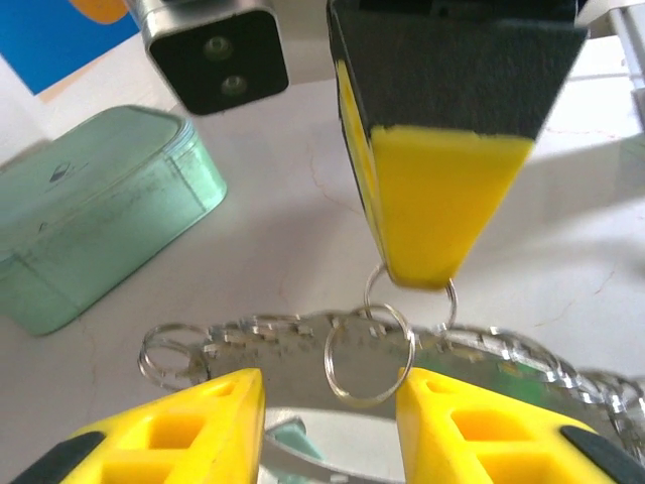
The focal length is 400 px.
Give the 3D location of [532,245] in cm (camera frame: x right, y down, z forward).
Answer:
(14.9, 0.3, 28.0)

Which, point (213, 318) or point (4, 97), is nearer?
point (213, 318)

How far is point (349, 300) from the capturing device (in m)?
0.294

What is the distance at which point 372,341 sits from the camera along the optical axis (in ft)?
0.323

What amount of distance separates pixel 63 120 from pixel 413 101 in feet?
2.319

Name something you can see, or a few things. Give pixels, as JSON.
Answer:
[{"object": "small ring", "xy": [328, 358]}]

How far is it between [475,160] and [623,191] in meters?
0.284

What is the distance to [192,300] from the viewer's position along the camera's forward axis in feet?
1.131

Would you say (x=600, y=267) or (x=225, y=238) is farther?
(x=225, y=238)

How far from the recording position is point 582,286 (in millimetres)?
246

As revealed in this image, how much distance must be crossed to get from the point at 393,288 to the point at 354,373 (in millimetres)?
194

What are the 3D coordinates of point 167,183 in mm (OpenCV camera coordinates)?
(-155, -58, 394)

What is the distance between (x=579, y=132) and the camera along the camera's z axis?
35.2 cm

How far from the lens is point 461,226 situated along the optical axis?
8.9 cm

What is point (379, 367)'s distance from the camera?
0.100 metres

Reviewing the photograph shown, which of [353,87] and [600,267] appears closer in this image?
[353,87]

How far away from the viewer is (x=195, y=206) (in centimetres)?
42.2

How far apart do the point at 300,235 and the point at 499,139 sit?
291mm
